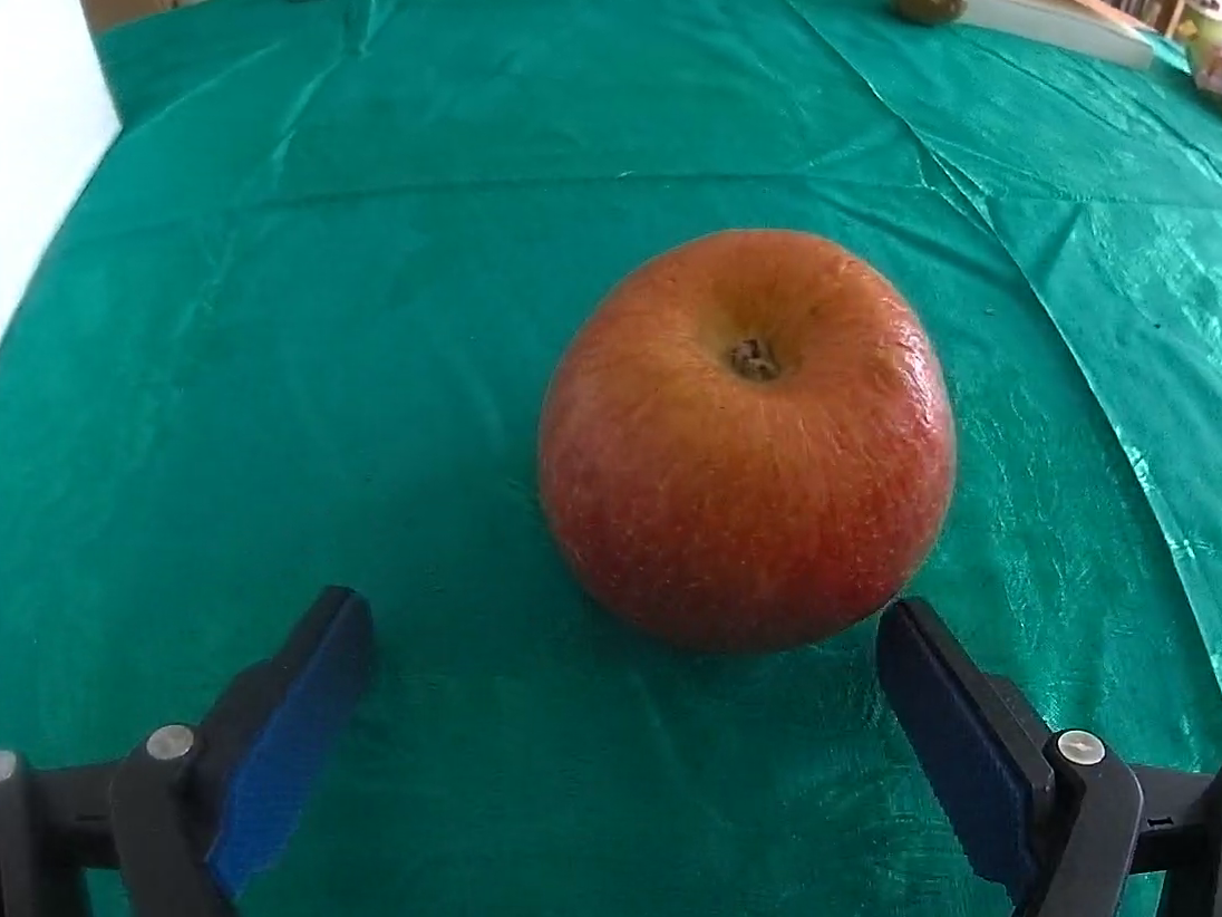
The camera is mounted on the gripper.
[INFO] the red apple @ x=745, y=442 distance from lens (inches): 3.2
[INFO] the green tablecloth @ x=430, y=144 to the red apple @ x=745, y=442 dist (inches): 7.2
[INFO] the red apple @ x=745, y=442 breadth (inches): 2.3
